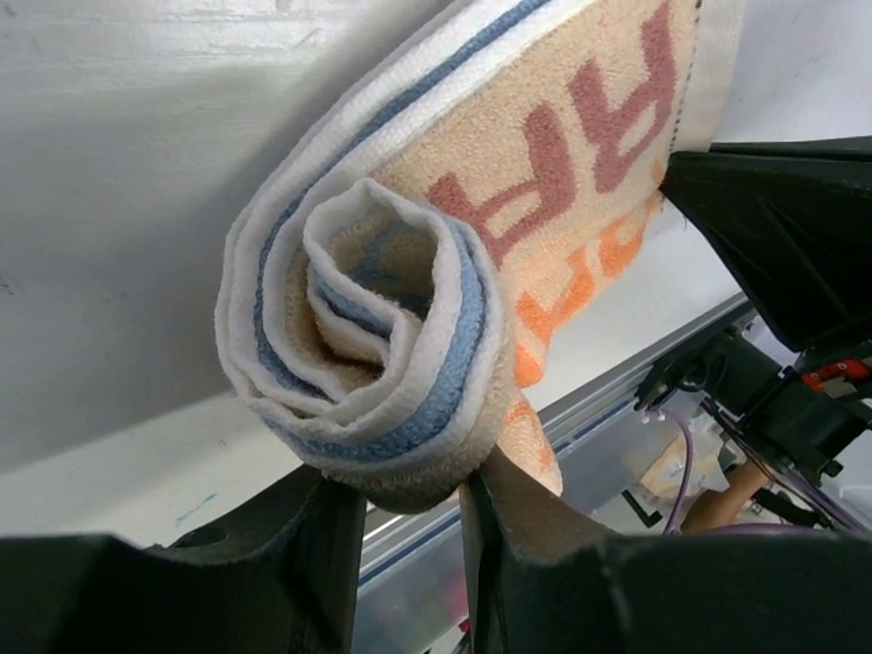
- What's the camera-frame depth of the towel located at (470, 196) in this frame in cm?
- 12.3 cm
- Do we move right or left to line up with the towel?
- Right
